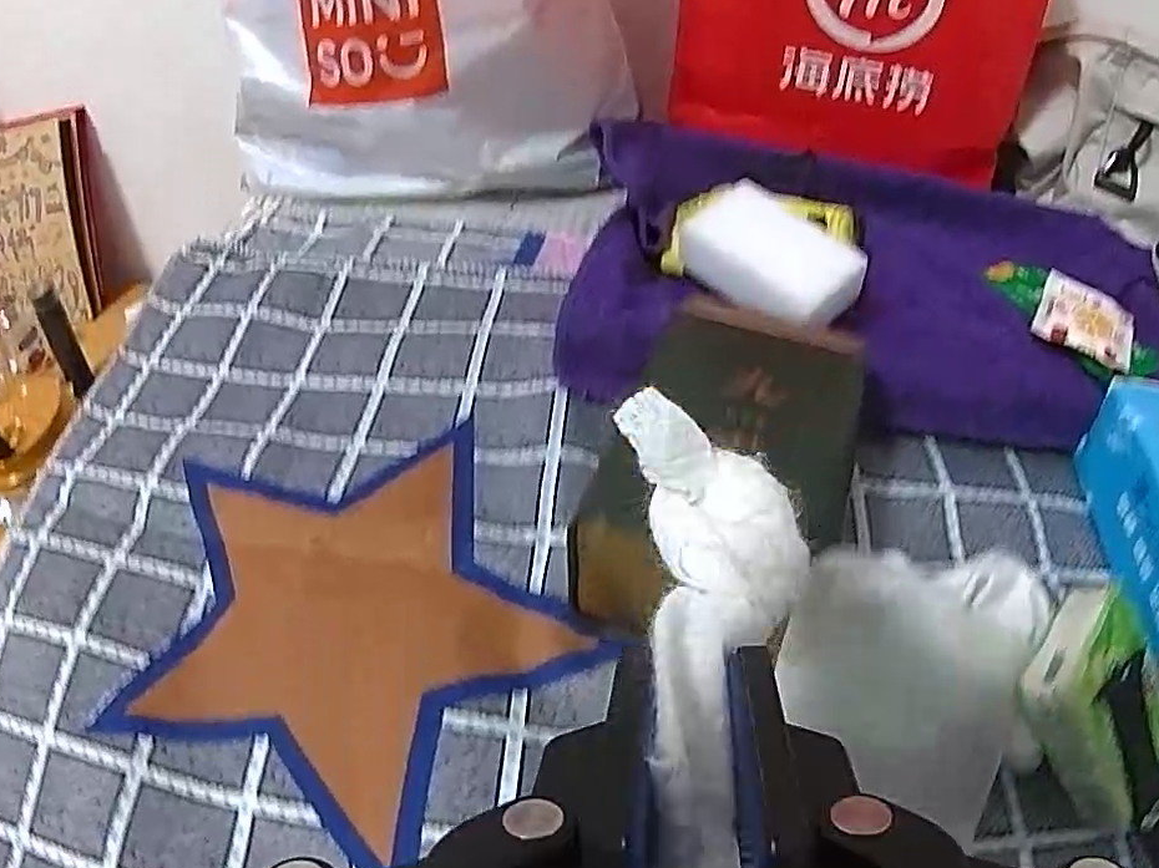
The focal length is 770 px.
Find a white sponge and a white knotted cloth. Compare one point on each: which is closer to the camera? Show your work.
White sponge: pixel (778, 253), depth: about 34.6 cm
White knotted cloth: pixel (722, 539), depth: about 13.2 cm
Compare the depths: 13.2 < 34.6
Closer to the camera: white knotted cloth
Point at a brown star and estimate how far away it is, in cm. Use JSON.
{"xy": [342, 620], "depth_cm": 24.7}
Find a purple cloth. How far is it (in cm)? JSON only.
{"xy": [952, 309], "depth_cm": 41.7}
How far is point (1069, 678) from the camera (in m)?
0.21
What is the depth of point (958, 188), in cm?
46.3
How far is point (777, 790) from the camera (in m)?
0.08
